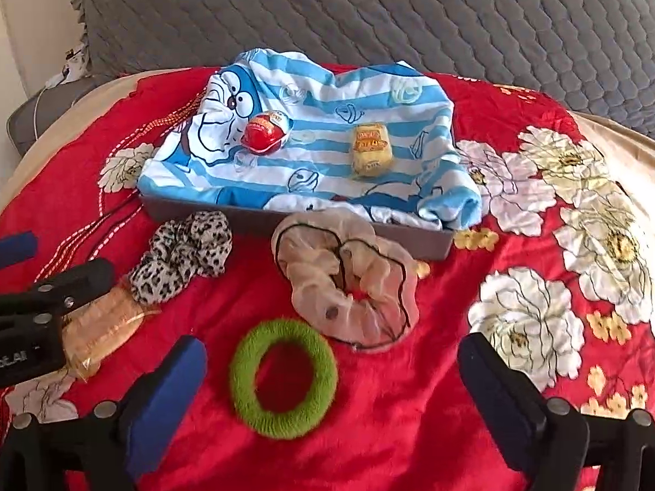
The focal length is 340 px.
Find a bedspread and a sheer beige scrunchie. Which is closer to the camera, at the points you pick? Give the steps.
Bedspread: pixel (402, 477), depth ≈ 16.9 cm
Sheer beige scrunchie: pixel (353, 280), depth ≈ 23.6 cm
Depths: 16.9 < 23.6
Closer to the camera: bedspread
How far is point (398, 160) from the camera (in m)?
0.356
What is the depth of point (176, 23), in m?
0.553
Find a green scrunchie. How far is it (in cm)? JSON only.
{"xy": [277, 425], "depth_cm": 18.3}
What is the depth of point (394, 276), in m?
0.225
